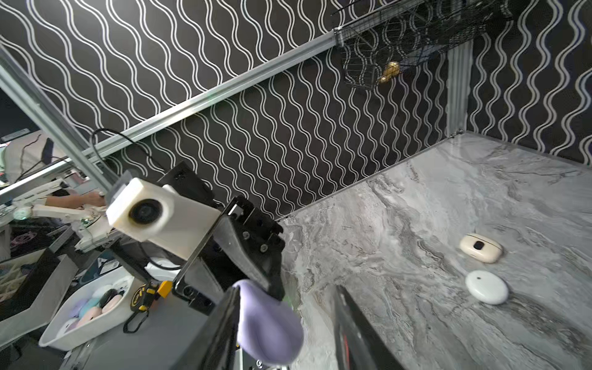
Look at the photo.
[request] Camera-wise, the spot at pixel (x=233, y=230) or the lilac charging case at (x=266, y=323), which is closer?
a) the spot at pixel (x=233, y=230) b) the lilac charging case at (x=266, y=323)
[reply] b
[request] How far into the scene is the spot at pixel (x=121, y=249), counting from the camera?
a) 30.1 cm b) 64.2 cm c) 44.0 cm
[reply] c
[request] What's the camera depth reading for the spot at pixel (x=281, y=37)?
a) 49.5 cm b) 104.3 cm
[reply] a
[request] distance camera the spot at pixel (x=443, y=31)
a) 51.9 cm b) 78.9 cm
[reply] a
